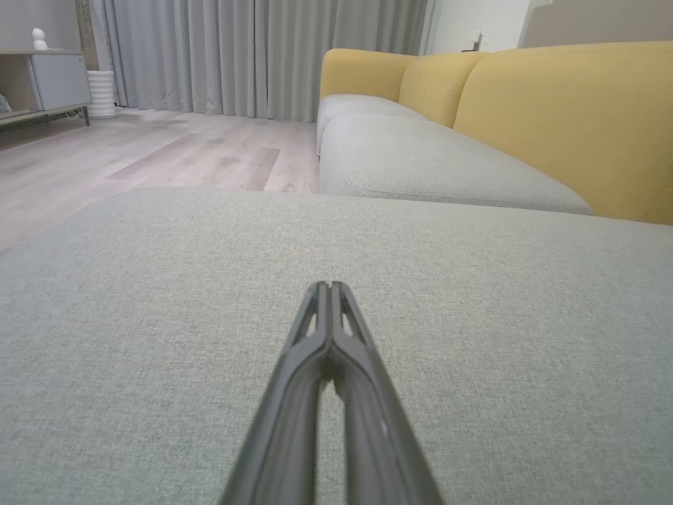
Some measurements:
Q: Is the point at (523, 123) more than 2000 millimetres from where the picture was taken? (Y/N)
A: N
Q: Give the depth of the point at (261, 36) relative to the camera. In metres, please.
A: 3.359 metres
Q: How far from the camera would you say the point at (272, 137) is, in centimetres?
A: 279.4 centimetres
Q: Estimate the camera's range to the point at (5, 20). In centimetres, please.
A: 207.4 centimetres
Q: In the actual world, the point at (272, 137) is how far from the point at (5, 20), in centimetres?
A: 186.5 centimetres
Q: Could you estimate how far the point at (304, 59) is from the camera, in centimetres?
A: 347.8 centimetres
